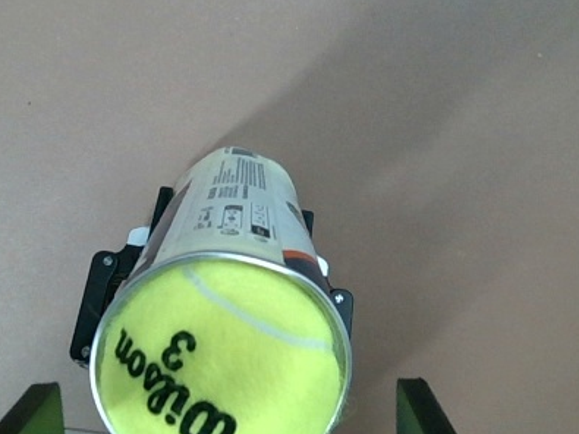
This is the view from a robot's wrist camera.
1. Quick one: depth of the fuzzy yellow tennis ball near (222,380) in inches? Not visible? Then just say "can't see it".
6.0 in from the camera.
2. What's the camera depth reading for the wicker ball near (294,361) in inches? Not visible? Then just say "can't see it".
can't see it
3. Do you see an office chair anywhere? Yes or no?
No
